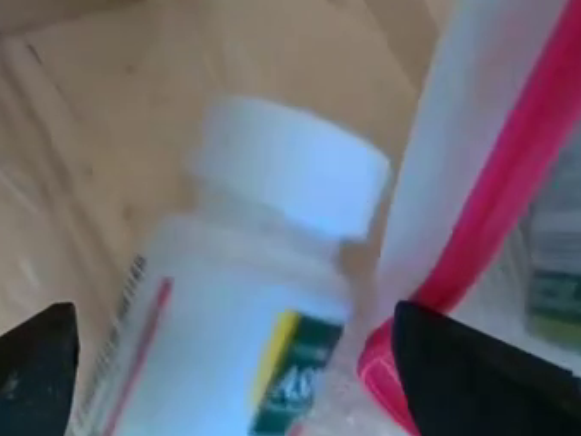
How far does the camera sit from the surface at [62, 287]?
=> 15.2 centimetres.
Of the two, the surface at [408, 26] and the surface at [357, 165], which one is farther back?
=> The surface at [408, 26].
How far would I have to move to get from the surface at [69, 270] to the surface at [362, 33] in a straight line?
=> 10.5 centimetres.
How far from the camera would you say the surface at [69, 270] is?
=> 15.2 centimetres.
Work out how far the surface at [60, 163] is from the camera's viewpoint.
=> 15.1 centimetres.
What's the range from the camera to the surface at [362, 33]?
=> 15.6 centimetres.
